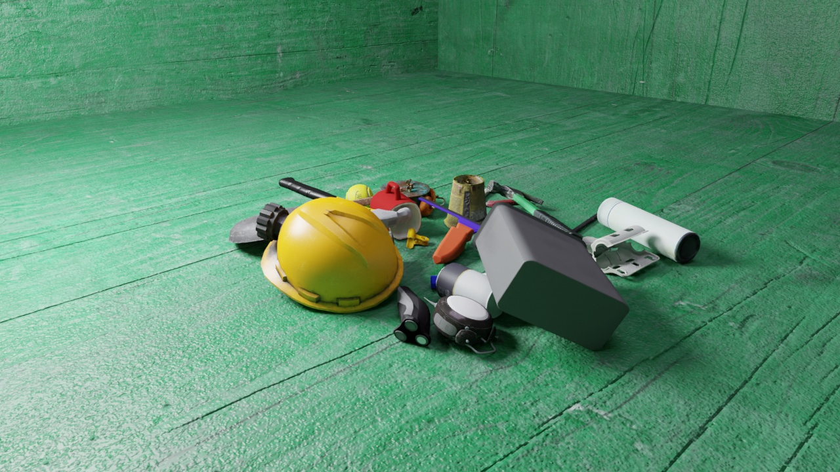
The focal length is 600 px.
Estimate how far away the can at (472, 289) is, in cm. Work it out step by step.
Edge pixels: (430, 282), (501, 311)
Actual size across the line of sight: about 12.7 cm
Size in the image = sqrt((501 - 430)^2 + (311 - 282)^2) = 77 px
Depth = focal length * actual size / size in the image = 600 * 12.7 / 77 = 99.0 cm
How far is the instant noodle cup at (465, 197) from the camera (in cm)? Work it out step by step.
Edge pixels: (455, 176), (455, 225)
Actual size across the line of sight: about 10.9 cm
Size in the image = 225 - 176 = 49 px
Depth = focal length * actual size / size in the image = 600 * 10.9 / 49 = 133.5 cm
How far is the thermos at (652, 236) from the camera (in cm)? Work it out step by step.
Edge pixels: (599, 206), (697, 252)
Actual size across the line of sight: about 22.5 cm
Size in the image = sqrt((697 - 599)^2 + (252 - 206)^2) = 108 px
Depth = focal length * actual size / size in the image = 600 * 22.5 / 108 = 125.0 cm
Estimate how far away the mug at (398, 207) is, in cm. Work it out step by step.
Edge pixels: (382, 189), (414, 232)
Actual size across the line of sight: about 11.6 cm
Size in the image = sqrt((414 - 382)^2 + (232 - 189)^2) = 54 px
Depth = focal length * actual size / size in the image = 600 * 11.6 / 54 = 128.9 cm
